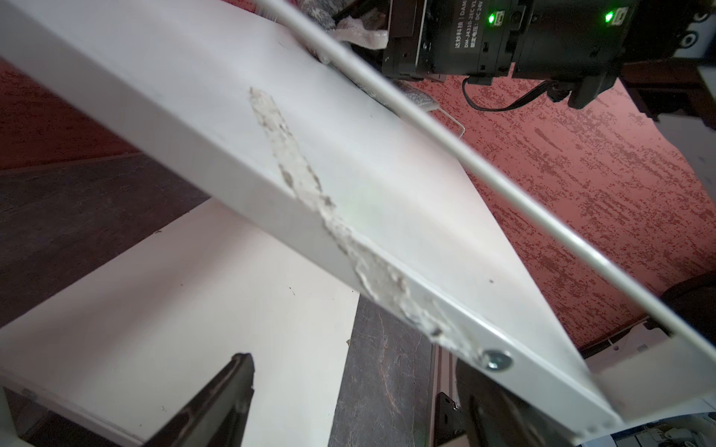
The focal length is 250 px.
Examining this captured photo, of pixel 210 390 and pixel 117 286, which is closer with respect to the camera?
pixel 210 390

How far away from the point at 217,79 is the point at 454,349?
0.297ft

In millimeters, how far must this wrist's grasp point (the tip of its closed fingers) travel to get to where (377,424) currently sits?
381

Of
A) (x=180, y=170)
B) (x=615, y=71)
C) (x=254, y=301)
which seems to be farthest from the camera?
(x=254, y=301)

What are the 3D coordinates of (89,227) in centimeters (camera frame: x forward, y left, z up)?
(35.1, 37.2, -0.8)

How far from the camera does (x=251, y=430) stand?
16.1 centimetres

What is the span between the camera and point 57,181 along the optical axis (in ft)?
1.21

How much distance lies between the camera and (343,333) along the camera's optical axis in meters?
0.25

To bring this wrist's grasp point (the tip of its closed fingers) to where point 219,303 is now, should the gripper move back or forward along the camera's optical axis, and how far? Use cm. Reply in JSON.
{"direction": "forward", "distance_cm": 10.8}

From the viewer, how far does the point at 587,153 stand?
461 mm

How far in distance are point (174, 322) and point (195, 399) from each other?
0.447ft

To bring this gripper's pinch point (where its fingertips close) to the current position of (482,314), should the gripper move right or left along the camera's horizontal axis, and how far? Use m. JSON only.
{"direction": "right", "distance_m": 0.030}

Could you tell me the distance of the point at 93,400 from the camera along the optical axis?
133mm

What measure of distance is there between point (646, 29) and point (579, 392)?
0.635 ft

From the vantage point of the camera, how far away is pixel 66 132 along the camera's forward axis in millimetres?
396

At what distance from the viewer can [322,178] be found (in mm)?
63

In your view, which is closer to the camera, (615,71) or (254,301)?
(615,71)

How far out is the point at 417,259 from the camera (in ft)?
0.20

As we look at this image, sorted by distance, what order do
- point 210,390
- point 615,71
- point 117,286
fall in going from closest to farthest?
point 210,390 → point 615,71 → point 117,286

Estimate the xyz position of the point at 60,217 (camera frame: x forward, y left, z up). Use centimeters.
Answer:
(34.0, 40.1, 0.5)

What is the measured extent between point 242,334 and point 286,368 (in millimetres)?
43

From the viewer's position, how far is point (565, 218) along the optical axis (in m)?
0.51

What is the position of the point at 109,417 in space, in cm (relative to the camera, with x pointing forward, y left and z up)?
(13.2, 13.0, -9.7)

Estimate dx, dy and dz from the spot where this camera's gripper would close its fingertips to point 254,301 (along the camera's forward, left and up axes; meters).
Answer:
(0.126, 0.089, -0.016)

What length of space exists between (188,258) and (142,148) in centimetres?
19.6

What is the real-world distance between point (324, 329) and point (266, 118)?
0.696 feet

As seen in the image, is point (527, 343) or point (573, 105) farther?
point (573, 105)
